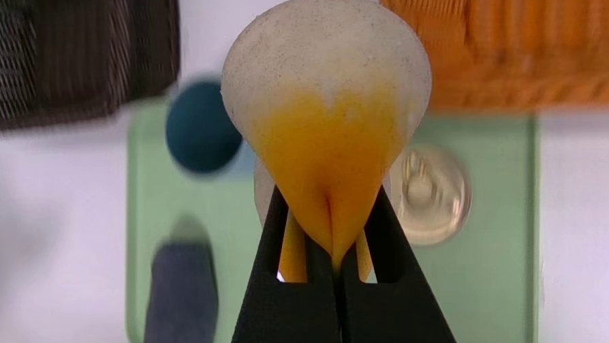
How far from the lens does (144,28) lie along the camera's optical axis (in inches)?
15.30

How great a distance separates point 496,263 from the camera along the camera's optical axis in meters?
0.316

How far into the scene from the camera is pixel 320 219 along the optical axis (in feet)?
0.278

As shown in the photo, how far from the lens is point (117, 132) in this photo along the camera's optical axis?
0.484 meters

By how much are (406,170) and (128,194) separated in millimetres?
312

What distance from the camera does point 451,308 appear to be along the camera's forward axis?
329mm

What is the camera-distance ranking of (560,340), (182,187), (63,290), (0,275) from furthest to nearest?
(0,275)
(63,290)
(182,187)
(560,340)

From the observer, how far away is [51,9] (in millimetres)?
529

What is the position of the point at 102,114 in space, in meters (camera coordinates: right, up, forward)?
(-0.169, 0.048, 0.358)

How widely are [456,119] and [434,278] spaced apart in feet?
0.387

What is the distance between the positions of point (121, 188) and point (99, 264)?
9.6cm

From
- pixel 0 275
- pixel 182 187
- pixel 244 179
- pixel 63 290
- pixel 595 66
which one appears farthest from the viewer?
pixel 0 275

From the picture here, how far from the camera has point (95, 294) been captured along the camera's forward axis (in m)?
0.501

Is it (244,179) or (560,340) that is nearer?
(560,340)

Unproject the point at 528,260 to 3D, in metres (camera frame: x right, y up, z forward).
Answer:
(0.151, -0.060, 0.307)

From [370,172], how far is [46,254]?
578 mm

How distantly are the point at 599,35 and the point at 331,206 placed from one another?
0.914ft

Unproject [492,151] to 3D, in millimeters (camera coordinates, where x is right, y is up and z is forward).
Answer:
(132, 14, 317)

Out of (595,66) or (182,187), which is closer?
(595,66)

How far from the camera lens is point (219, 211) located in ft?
1.383

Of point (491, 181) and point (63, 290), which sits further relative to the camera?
point (63, 290)

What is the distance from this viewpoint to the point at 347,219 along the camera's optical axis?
0.274ft

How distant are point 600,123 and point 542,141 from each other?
1.34 inches
